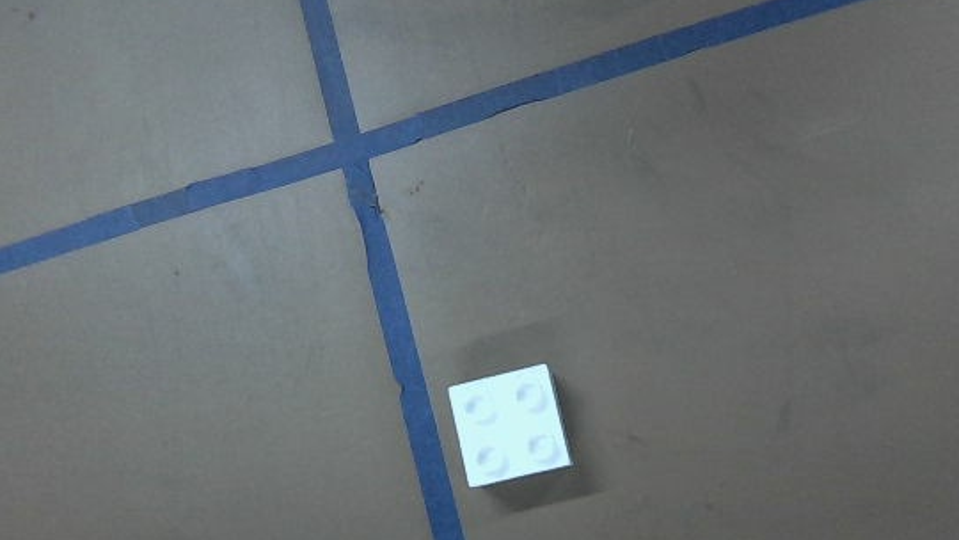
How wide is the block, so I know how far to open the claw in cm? 3.1 centimetres.
